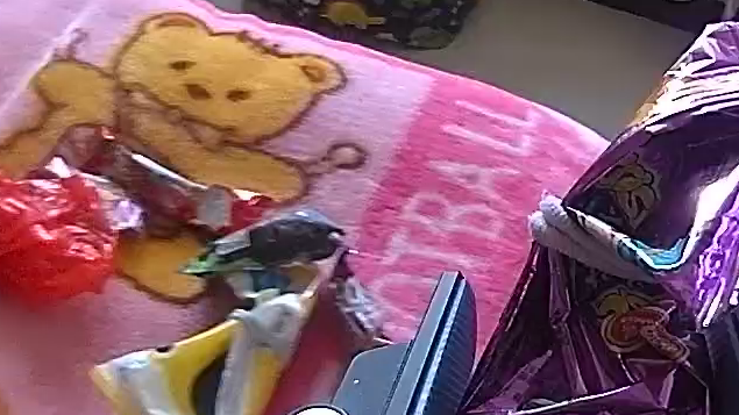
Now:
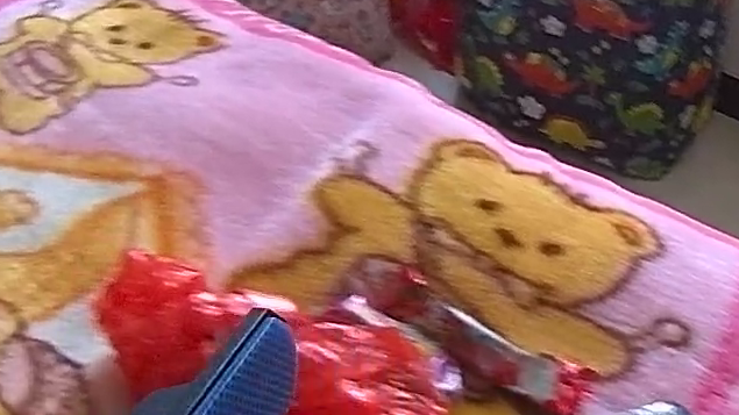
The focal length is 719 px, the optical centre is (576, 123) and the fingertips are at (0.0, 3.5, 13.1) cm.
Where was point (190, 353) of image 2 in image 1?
out of view
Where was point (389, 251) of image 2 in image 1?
[93, 119]
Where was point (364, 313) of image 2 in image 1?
[60, 170]
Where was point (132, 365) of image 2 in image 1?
out of view
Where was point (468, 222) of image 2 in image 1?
[161, 82]
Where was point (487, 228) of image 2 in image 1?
[178, 84]
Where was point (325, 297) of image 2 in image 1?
[36, 165]
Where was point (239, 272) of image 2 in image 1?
out of view
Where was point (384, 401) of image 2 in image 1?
[64, 238]
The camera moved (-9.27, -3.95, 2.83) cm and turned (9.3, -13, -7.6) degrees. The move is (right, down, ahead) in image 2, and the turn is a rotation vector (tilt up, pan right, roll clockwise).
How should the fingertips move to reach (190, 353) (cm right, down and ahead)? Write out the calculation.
Same point in image 1: out of view, so can't triangulate
Estimated depth ≈ 22.9 cm
Right of the camera ≈ -14.3 cm
Down from the camera ≈ 8.6 cm
Offset = (right, down, depth) − fingertips = (-14.3, 8.6, 22.9) − (0.0, 3.5, 13.1) = (-14.3, 5.1, 9.8) cm
Would the fingertips close on that exact spot? no
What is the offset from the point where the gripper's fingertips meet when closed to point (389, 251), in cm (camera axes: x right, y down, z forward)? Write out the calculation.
Same point in image 1: (93, 119)
Lens distortion: too large to triangulate
Estimated depth ≈ 35.4 cm
Right of the camera ≈ -9.6 cm
Down from the camera ≈ 6.6 cm
Offset = (right, down, depth) − fingertips = (-9.6, 6.6, 35.4) − (0.0, 3.5, 13.1) = (-9.6, 3.1, 22.3) cm
Would the fingertips close on that exact spot? no
